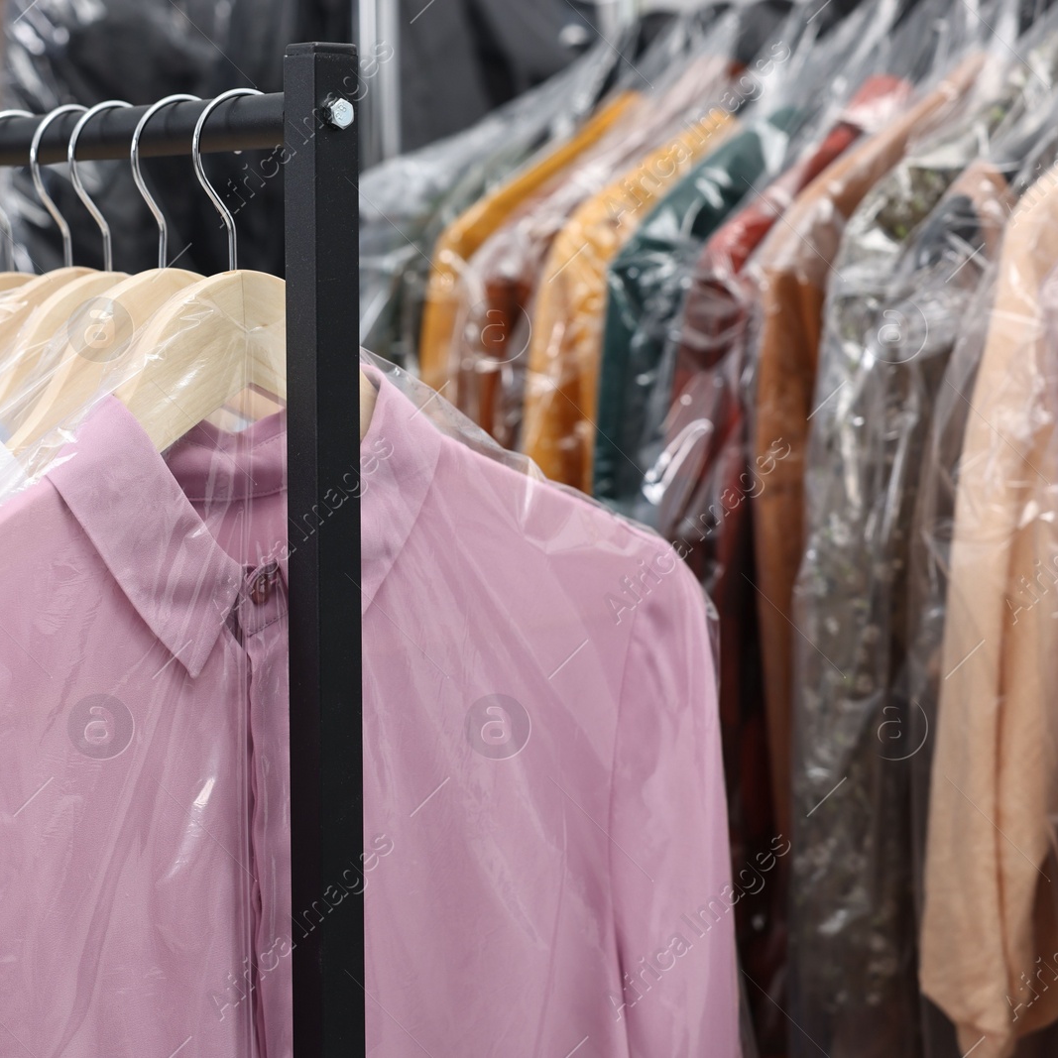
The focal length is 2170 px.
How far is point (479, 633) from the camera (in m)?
1.108
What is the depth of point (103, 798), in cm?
102.4
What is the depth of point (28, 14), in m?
1.745
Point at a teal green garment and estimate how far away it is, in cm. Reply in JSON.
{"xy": [658, 304], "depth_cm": 141.3}
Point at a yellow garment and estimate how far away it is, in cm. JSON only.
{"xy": [589, 300], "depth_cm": 145.5}
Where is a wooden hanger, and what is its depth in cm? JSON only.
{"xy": [208, 336], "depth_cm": 103.6}
